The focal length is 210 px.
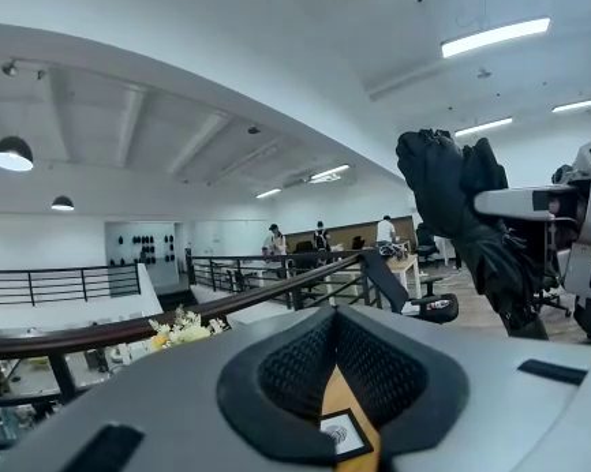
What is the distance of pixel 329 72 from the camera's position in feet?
6.347

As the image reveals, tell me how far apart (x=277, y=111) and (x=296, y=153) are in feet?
12.351

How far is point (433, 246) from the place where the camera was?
4.624 m

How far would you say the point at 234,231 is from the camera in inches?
261.23

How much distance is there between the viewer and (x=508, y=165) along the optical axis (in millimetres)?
3223

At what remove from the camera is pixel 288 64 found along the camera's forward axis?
1.433m

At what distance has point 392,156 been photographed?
3.341 meters

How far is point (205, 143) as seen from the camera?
4113 mm

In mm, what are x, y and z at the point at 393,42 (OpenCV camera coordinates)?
(1241, -2577, 1831)

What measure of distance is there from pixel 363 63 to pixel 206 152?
3.837m

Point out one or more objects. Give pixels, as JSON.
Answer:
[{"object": "umbrella", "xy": [463, 203]}]

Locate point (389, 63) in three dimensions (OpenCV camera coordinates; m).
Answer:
(1.333, -2.555, 2.203)

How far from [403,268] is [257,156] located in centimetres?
410.1

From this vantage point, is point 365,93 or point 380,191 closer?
point 365,93

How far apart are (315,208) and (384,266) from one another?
4.690m

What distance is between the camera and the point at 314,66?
1726 mm

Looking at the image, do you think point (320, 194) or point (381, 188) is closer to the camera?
point (381, 188)

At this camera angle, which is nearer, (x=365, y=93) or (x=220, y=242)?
(x=365, y=93)
